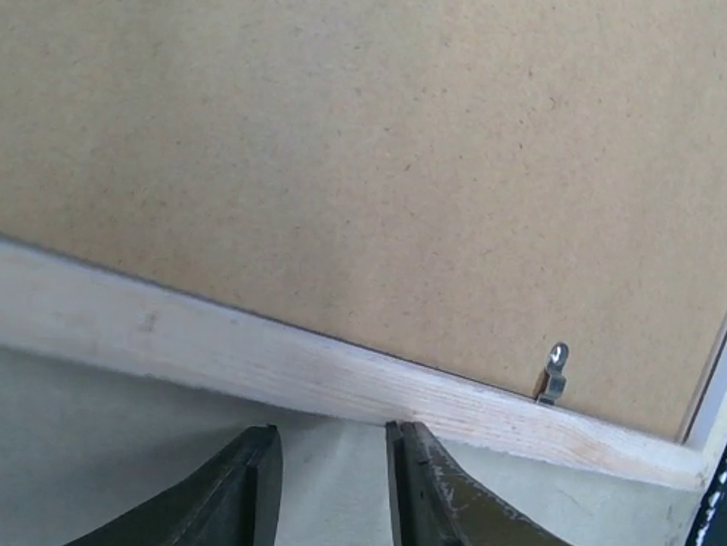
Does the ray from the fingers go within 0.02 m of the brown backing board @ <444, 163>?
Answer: No.
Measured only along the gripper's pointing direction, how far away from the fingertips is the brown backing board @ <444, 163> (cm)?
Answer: 5.5 cm or so.
